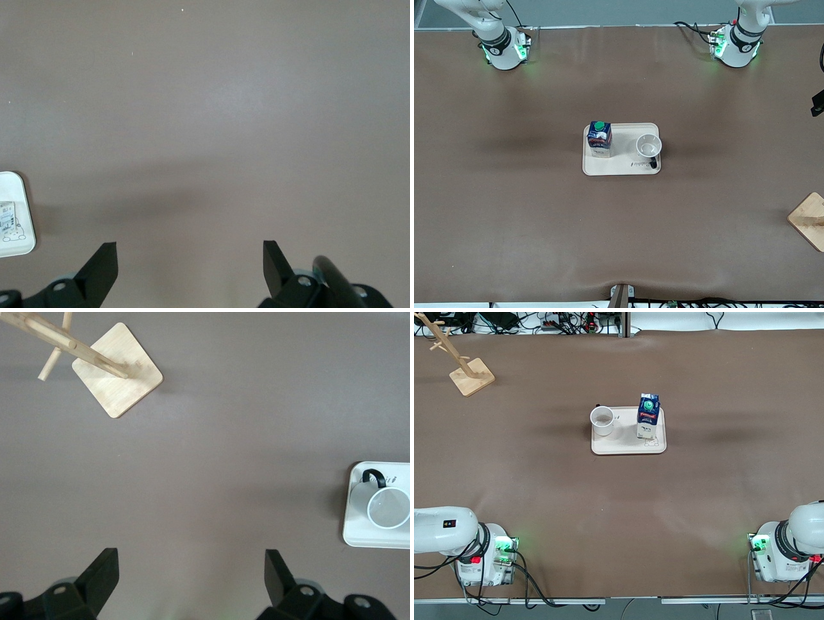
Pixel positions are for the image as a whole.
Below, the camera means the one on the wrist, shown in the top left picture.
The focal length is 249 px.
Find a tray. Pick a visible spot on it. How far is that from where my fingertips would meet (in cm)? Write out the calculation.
Where the fingertips would meet: at (190, 245), depth ≈ 16.4 cm
Tray: at (16, 241), depth ≈ 63.9 cm
Forward = object depth - fingertip depth = 63.9 - 16.4 = 47.5 cm
Right of the fingertips ≈ -48.3 cm
Down from the fingertips ≈ 16.4 cm
Distance = √(forward² + right² + down²) = √(47.5² + (-48.3)² + 16.4²) = 69.7 cm
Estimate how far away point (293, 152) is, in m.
0.614
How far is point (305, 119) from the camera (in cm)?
60.5
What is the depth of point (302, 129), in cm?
60.8
